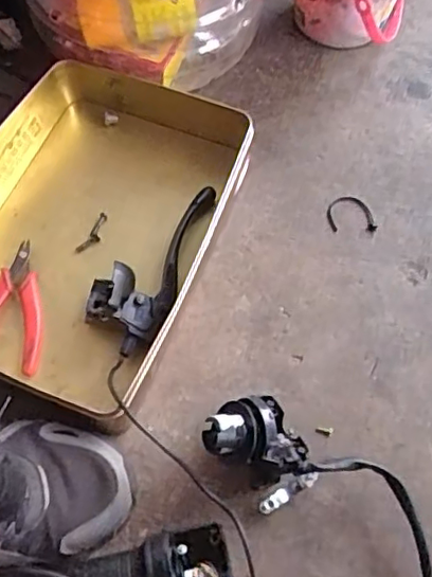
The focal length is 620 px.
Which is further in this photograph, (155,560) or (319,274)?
(319,274)

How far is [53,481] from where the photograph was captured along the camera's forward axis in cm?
44.5

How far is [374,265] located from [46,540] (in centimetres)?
35.5

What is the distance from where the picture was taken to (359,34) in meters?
0.658

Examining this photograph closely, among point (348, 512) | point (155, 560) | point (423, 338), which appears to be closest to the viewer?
point (155, 560)

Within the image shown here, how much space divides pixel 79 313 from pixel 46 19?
28.2 centimetres

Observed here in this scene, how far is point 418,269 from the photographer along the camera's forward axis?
1.880ft

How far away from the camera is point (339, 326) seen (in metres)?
0.545

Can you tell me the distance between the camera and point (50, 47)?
0.606 m

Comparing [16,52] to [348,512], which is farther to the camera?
[16,52]

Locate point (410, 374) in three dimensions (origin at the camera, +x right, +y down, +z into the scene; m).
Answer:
(0.161, 0.071, 0.526)

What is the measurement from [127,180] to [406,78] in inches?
12.40

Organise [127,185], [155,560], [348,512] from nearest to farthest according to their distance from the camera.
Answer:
[155,560]
[348,512]
[127,185]

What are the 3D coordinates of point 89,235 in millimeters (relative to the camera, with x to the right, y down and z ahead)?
(-119, -50, 579)

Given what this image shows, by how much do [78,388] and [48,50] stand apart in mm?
349

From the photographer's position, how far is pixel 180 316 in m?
0.544

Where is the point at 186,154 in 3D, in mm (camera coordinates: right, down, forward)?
(-30, -138, 631)

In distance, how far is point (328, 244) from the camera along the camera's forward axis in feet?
1.914

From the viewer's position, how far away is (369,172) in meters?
0.615

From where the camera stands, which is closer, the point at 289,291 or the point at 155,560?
the point at 155,560

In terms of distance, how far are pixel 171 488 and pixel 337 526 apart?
128mm

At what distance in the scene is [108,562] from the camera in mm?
437

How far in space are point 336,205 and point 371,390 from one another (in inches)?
7.05
